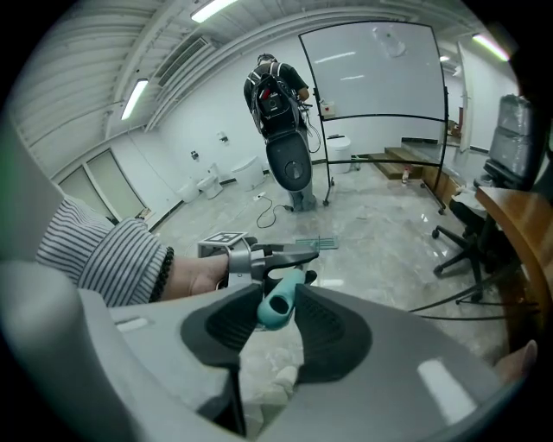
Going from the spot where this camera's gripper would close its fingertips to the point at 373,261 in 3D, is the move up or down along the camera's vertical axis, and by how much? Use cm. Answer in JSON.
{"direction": "down", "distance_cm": 23.6}

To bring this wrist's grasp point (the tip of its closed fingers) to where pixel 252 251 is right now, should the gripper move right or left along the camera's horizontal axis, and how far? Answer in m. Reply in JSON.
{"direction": "left", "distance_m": 0.033}

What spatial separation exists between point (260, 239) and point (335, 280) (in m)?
0.796

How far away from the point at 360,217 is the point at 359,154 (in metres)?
1.776

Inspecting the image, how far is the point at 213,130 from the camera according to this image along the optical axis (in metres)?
2.524

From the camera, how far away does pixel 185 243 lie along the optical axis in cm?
173.6

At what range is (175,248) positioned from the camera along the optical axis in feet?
5.644

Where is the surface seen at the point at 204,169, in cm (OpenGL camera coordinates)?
(-207.2, 143.4, -326.3)

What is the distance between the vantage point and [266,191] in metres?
2.166

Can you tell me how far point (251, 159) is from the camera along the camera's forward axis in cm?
236.9

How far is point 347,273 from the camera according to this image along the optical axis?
788mm

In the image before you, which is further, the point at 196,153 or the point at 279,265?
the point at 196,153

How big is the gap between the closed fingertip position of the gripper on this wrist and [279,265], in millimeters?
86

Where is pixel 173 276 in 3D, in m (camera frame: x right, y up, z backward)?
(-0.117, -0.064, -0.117)

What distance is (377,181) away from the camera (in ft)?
4.802

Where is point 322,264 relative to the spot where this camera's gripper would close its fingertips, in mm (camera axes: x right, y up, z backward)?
(337, -273, -796)

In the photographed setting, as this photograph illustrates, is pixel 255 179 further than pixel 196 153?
No

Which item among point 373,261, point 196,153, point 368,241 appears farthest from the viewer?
point 196,153

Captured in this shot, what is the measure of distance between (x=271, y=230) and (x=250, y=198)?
3.274ft

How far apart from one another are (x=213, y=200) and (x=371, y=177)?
2.964m

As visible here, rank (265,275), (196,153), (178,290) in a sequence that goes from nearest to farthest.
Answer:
(178,290) → (265,275) → (196,153)

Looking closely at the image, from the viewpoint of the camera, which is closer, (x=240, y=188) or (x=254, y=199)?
(x=254, y=199)

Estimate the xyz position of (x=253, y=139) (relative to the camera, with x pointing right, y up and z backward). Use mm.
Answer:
(-514, 1726, -2492)

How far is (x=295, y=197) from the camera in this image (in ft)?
4.511

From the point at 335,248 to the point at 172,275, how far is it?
1041mm

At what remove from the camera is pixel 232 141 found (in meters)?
2.606

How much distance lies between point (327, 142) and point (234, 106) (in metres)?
2.029
